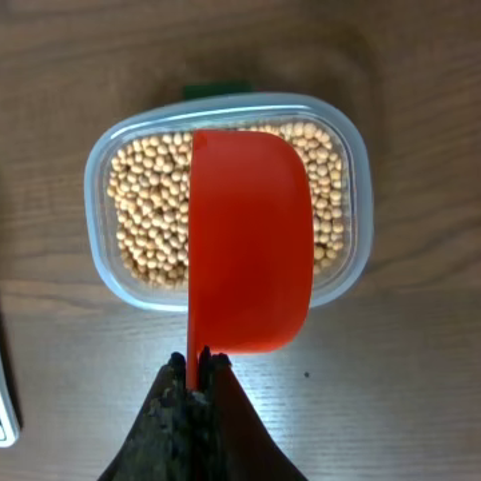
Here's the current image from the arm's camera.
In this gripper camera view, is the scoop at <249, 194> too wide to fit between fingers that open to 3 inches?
No
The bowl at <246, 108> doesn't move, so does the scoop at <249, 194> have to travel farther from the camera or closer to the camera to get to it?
farther
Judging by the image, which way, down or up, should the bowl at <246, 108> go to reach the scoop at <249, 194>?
down
